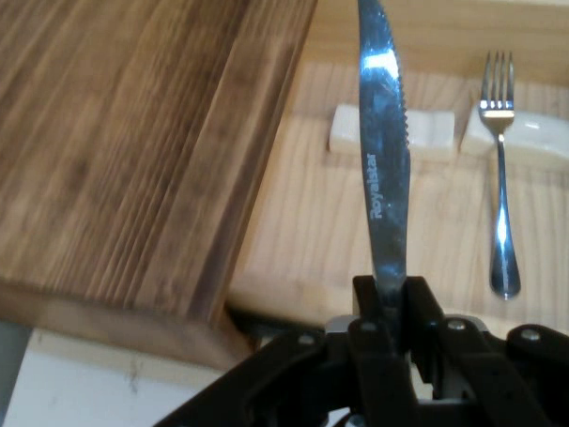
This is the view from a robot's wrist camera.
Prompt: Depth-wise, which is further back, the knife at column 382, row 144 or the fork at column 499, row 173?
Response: Looks like the fork.

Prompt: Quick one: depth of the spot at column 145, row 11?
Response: The camera is 46.6cm from the spot at column 145, row 11.

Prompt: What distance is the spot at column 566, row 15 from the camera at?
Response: 44.9cm.

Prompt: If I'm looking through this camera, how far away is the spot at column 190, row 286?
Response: The depth is 34.3cm.

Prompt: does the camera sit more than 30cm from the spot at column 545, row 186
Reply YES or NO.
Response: YES

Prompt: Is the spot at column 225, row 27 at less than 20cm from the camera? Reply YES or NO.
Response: NO

